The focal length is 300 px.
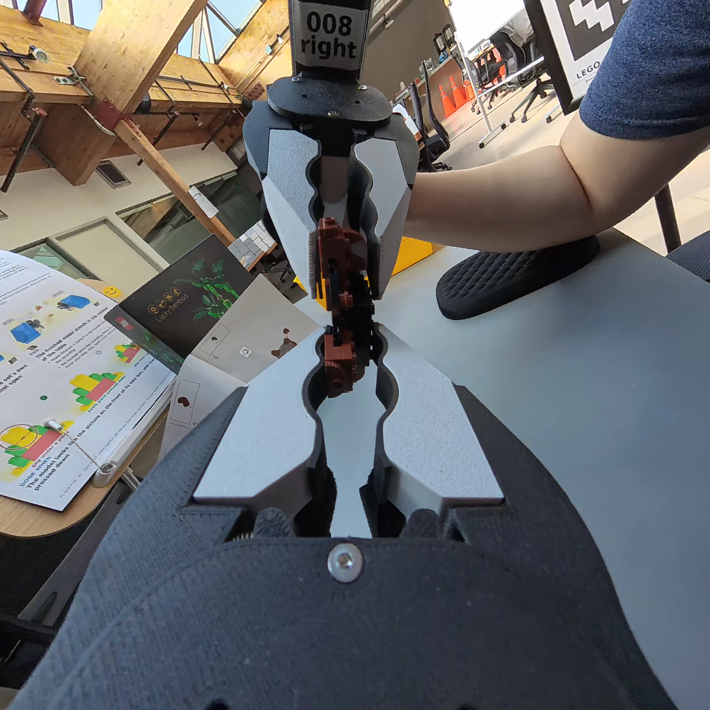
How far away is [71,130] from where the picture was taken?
12.667ft

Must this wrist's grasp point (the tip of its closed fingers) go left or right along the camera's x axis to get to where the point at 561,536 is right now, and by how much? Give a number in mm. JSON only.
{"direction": "right", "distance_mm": 40}

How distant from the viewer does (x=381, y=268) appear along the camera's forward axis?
12.6 cm

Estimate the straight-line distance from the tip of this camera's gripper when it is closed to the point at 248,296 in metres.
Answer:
0.395

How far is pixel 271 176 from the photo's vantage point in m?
0.138

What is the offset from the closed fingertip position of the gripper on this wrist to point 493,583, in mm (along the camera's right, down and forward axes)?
(23, 51, -105)

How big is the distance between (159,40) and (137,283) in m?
2.923

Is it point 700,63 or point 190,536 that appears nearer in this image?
point 190,536

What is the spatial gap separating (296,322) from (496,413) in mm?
385

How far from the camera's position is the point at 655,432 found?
0.189 m

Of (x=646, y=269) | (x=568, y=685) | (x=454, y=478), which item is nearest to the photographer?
(x=568, y=685)

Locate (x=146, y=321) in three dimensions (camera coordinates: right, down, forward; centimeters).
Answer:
(-26.4, -4.2, 37.7)

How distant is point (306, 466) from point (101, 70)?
5.604 m

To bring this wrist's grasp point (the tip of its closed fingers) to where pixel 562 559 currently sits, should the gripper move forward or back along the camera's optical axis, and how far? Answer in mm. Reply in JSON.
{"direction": "back", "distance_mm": 99}

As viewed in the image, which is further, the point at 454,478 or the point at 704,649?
the point at 704,649

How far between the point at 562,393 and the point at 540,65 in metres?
4.529

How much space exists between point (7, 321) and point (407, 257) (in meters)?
0.605

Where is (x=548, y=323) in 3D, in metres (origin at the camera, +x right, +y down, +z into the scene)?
(0.194, -0.032, 0.298)

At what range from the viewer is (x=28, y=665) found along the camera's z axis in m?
0.840

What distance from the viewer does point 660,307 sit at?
0.796 feet

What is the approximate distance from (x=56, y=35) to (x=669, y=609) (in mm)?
6302

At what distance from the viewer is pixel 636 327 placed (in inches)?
9.61

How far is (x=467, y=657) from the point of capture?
1.59 inches

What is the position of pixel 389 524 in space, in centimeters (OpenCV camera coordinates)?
(2.9, 14.3, 25.0)

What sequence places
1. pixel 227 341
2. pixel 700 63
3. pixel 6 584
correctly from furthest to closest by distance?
pixel 6 584 > pixel 227 341 > pixel 700 63

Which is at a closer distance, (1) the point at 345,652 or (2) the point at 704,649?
(1) the point at 345,652

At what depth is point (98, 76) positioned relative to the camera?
11.520 ft
